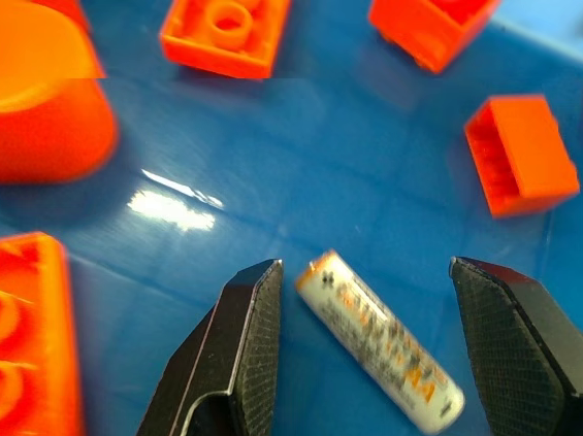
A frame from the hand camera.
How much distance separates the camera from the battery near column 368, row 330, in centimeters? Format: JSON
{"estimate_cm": 9.9}

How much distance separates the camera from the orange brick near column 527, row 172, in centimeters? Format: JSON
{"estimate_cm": 11.4}

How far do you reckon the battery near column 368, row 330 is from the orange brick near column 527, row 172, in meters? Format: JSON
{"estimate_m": 0.065}

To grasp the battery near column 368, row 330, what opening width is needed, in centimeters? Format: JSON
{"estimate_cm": 1.4}

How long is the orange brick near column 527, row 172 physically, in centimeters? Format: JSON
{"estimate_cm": 3.7}

